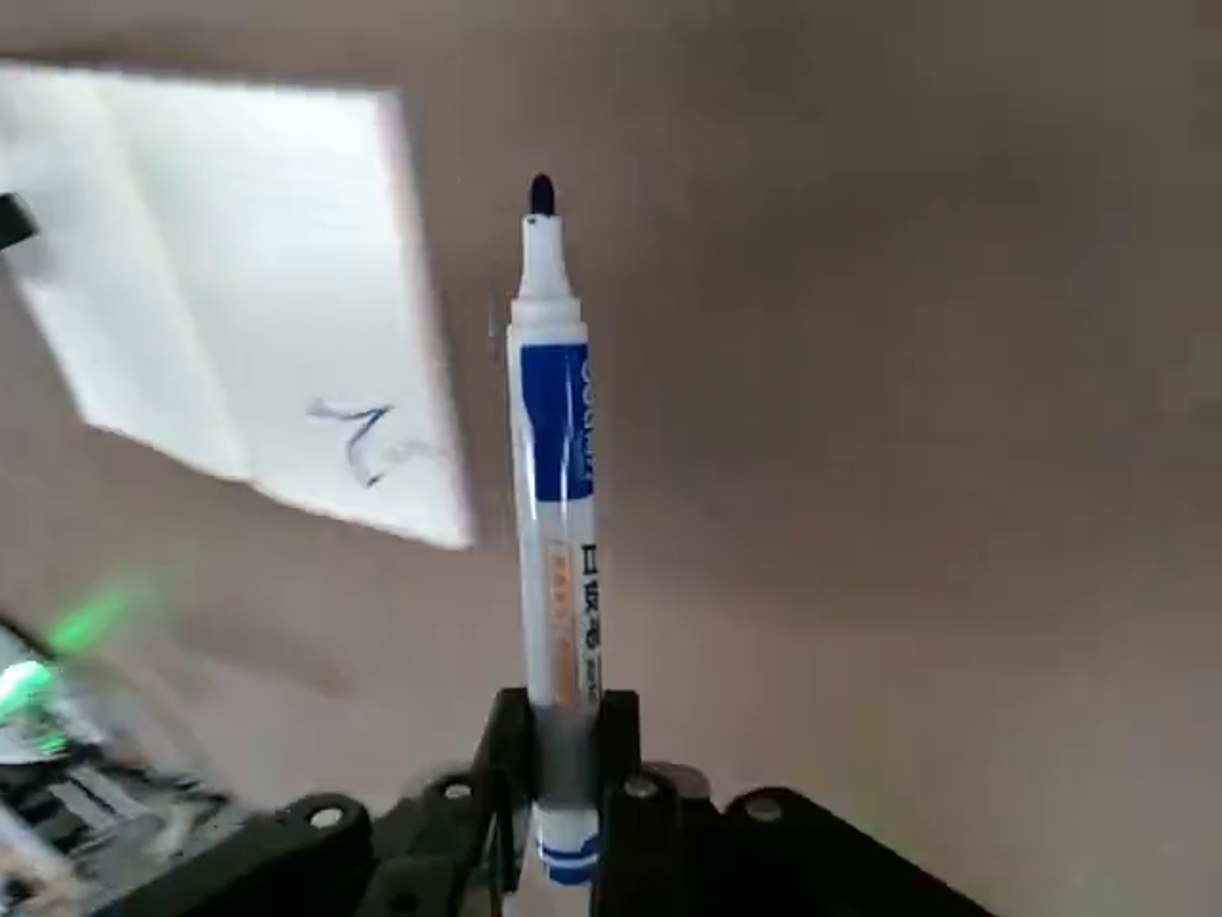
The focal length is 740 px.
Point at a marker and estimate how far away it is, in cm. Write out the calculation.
Position in the image: (548, 339)
Edge pixels: (537, 176), (577, 882)
Span in pixels = √((577 - 537)² + (882 - 176)²) = 707 px
Actual span ≈ 12.6 cm
Distance from the camera = focal length × actual span / span in pixels = 740 × 12.6 / 707 = 13.2 cm
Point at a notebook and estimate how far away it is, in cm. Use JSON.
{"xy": [222, 272], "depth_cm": 32.2}
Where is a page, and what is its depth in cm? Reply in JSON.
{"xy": [277, 191], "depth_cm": 28.3}
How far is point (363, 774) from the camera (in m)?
0.62
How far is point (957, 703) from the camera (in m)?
0.29
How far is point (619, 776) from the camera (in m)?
0.11
